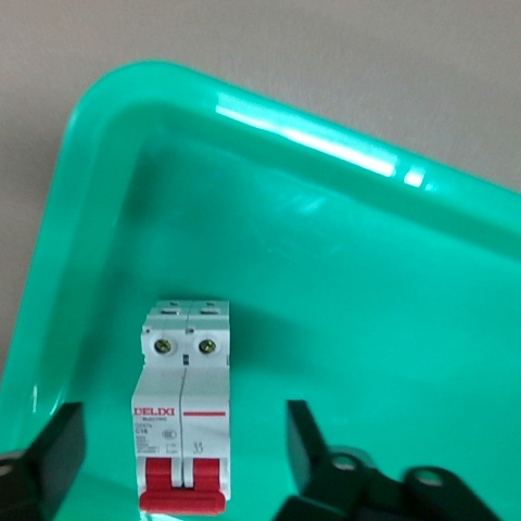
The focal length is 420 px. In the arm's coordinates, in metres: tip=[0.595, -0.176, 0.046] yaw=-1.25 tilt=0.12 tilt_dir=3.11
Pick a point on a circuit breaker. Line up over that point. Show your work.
Circuit breaker: pixel (183, 418)
Where the gripper would land: (184, 415)
Gap right in the image ≈ 0.001 m
Gap up in the image ≈ 0.008 m
Image right, in the arm's axes = (cos(yaw), sin(yaw)) = (cos(-1.25), sin(-1.25)) = (0.315, -0.949)
Image up, in the arm's axes = (-sin(yaw), cos(yaw)) = (0.949, 0.315)
Move = gap right * image right + gap up * image up = 0.001 * (0.315, -0.949) + 0.008 * (0.949, 0.315) = (0.008, 0.002) m
Goal = tip + move = (0.595, -0.176) + (0.008, 0.002) = (0.603, -0.174) m
Distance to move = sqrt(0.008^2 + 0.002^2) = 0.008 m
Lined up already (within 0.02 m)? 0.008 < 0.02, so yes
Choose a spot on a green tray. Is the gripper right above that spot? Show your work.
Green tray: pixel (113, 164)
Where the gripper would land: (184, 415)
Gap right in the image ≈ -0.031 m
Gap up in the image ≈ 0.096 m
Image right, in the arm's axes = (cos(yaw), sin(yaw)) = (cos(-1.25), sin(-1.25)) = (0.315, -0.949)
Image up, in the arm's axes = (-sin(yaw), cos(yaw)) = (0.949, 0.315)
Move = gap right * image right + gap up * image up = -0.031 * (0.315, -0.949) + 0.096 * (0.949, 0.315) = (0.081, 0.060) m
Goal = tip + move = (0.595, -0.176) + (0.081, 0.060) = (0.676, -0.116) m
Distance to move = sqrt(0.081^2 + 0.060^2) = 0.101 m
Lined up (within 0.02 m)? 0.101 >= 0.02, so no
